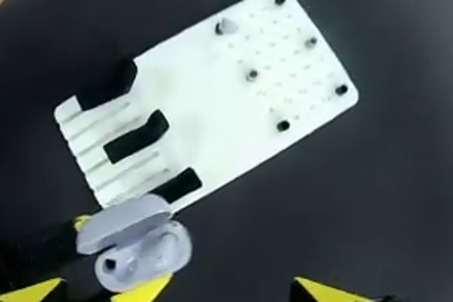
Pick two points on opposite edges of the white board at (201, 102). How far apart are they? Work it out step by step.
Actual size ≈ 15.8 cm
Edge pixels: (166, 41), (243, 173)
Size in pixels = √((243 − 166)² + (173 − 41)²) = 153 px
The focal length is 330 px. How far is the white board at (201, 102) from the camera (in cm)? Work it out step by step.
Depth = focal length × actual size / size in pixels = 330 × 15.8 / 153 = 34.1 cm
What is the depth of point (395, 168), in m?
0.322
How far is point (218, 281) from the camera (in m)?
0.326
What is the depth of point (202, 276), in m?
0.326
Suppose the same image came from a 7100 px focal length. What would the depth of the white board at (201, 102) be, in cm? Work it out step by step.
Depth = focal length × actual size / size in pixels = 7100 × 15.8 / 153 = 733.2 cm
